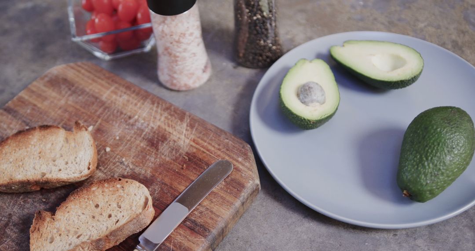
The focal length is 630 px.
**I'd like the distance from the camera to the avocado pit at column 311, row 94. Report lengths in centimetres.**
69.7

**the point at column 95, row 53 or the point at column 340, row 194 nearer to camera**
point at column 340, row 194

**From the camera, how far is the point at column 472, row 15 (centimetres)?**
87.6

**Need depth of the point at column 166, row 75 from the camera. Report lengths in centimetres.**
79.9

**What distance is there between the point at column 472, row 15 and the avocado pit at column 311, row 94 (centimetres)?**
32.3

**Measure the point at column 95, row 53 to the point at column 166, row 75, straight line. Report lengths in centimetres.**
13.2

